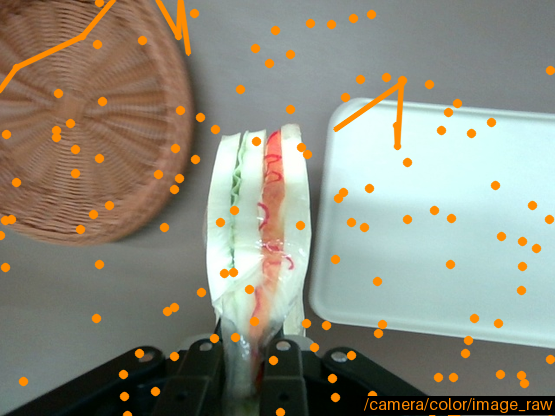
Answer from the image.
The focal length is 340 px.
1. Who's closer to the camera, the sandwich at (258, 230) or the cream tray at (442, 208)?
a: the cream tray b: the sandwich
b: the sandwich
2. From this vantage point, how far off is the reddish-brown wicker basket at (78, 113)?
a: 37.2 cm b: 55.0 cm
a: 37.2 cm
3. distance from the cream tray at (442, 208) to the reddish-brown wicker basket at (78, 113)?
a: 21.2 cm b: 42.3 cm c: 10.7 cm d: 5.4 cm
b: 42.3 cm
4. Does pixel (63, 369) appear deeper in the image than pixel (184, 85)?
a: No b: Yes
b: Yes
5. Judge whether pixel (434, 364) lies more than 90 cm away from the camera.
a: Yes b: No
b: No
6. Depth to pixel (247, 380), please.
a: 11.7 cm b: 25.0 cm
a: 11.7 cm
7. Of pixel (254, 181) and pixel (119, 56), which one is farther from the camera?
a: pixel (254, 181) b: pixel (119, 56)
b: pixel (119, 56)
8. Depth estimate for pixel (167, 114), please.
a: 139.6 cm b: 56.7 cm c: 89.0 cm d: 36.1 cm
d: 36.1 cm
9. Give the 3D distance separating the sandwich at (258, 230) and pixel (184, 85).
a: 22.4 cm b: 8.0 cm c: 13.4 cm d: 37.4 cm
a: 22.4 cm
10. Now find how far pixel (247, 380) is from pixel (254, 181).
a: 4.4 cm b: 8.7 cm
b: 8.7 cm
